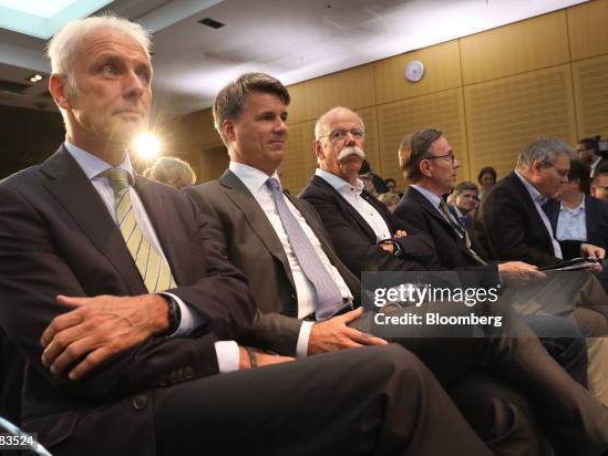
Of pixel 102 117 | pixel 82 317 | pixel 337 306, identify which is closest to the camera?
pixel 82 317

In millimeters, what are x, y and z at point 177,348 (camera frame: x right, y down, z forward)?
(-239, 228, 1033)

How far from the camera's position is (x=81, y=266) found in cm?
109

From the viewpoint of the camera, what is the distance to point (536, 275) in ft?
6.85

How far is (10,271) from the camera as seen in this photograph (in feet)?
3.40

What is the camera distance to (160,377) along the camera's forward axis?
1.01 metres

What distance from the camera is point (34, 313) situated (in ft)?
3.29

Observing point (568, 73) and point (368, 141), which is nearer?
point (568, 73)

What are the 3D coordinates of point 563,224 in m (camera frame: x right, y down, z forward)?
(1.42, -0.02, 3.00)

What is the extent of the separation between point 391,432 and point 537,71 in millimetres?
6876

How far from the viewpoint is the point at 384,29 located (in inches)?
268

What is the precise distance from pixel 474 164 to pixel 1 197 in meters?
6.82

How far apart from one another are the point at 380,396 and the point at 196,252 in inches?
24.5

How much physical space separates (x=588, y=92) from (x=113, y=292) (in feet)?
22.2

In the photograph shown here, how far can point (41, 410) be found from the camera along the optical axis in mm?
1006

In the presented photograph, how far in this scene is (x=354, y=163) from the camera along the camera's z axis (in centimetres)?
246

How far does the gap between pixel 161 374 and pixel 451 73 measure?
23.4ft

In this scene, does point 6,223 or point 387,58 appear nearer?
point 6,223

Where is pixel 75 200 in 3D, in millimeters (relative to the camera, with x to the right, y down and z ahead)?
(-484, -58, 1155)

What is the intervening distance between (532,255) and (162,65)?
251 inches

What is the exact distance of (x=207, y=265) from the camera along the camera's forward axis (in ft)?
4.41

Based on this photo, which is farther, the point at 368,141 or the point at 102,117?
the point at 368,141

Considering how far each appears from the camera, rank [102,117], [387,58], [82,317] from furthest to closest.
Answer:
[387,58] > [102,117] > [82,317]
